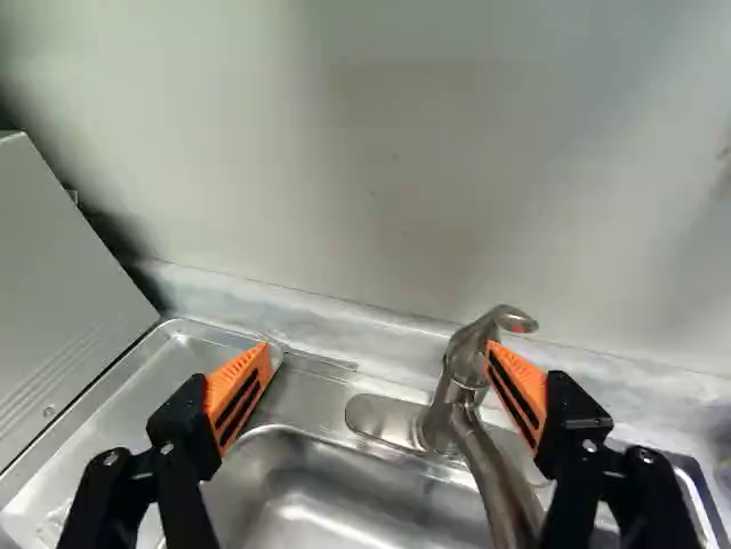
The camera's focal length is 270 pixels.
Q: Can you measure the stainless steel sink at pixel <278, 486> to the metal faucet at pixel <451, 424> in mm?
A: 355 mm.
